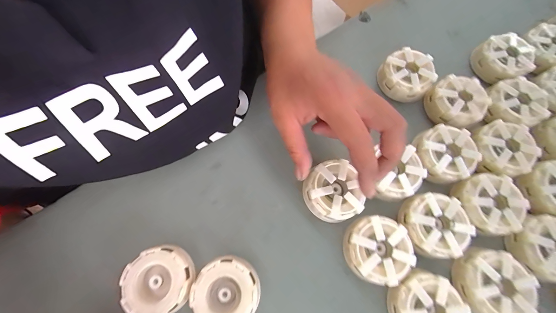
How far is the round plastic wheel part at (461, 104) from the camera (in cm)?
28.3
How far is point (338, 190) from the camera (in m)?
0.238
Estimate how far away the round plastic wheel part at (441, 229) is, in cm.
24.4
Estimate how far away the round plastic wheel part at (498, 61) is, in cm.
30.7
